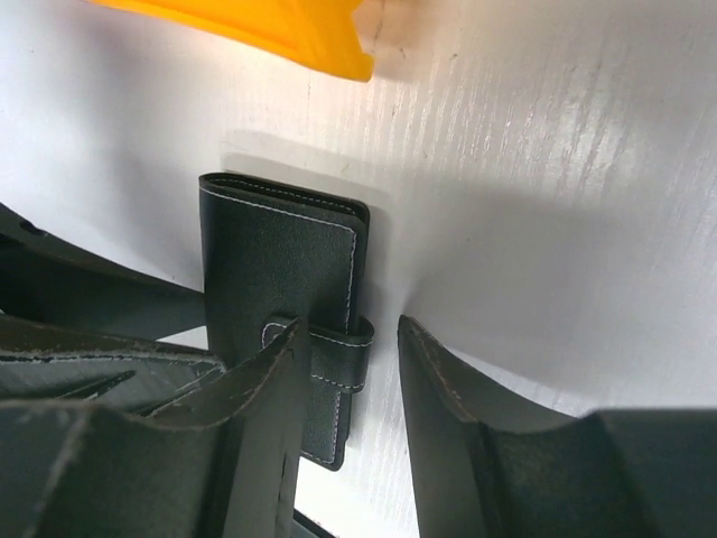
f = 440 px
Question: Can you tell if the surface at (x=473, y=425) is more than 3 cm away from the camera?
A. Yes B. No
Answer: A.

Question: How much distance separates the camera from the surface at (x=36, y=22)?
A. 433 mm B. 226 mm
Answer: B.

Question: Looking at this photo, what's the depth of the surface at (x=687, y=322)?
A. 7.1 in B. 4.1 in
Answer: B.

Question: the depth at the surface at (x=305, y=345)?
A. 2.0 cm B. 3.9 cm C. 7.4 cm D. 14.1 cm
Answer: D.

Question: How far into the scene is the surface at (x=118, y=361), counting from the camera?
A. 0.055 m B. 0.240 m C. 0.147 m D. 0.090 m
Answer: C.

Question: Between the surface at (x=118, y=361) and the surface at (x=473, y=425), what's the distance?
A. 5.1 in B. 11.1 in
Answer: A.

